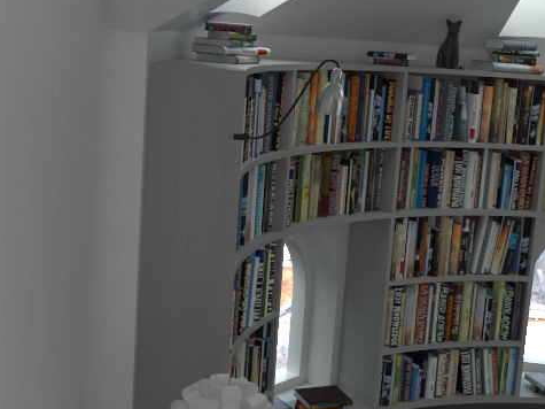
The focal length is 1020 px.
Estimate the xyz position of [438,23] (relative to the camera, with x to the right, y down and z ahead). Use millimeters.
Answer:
(906, -983, 5508)

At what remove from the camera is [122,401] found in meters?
3.59

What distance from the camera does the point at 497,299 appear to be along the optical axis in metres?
5.86

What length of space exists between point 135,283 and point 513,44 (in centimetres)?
293

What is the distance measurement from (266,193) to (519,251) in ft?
6.18

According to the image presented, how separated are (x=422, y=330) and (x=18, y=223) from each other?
4298 mm

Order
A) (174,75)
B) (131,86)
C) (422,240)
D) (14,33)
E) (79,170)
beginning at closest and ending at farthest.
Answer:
(14,33)
(79,170)
(131,86)
(174,75)
(422,240)

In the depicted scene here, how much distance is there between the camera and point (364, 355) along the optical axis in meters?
5.64

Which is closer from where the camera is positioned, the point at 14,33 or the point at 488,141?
the point at 14,33

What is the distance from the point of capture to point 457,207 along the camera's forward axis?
5671 millimetres

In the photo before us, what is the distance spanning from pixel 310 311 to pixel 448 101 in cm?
144

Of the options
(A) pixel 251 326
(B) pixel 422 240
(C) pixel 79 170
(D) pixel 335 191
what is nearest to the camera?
(C) pixel 79 170

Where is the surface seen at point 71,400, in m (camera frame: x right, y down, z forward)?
(-0.52, 0.51, 2.68)

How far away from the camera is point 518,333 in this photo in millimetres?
5873

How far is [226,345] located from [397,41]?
243 cm

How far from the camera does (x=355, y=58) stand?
18.0 feet

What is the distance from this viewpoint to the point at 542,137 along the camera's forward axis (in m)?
5.68

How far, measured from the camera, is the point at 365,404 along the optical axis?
5.65 metres

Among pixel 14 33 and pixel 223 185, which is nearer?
pixel 14 33

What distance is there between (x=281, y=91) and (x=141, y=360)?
1.41 metres

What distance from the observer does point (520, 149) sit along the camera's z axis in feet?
19.5

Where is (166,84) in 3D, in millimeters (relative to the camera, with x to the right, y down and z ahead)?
(-375, -427, 3669)

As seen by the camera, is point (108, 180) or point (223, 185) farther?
point (223, 185)
